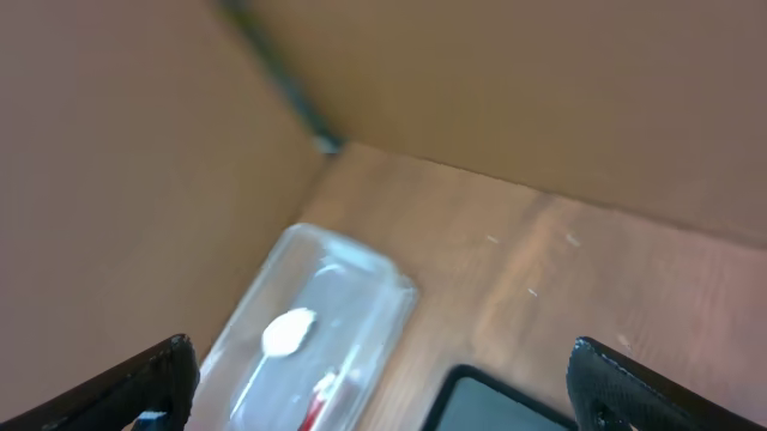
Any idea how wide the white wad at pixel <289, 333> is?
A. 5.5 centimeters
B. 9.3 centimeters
A
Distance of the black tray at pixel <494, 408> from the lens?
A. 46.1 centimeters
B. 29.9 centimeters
A
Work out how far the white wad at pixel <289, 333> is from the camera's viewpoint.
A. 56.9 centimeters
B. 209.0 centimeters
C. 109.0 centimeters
A
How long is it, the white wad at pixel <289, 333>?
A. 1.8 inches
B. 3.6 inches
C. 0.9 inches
B
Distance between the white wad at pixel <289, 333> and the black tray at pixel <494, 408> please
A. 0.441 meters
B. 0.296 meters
B
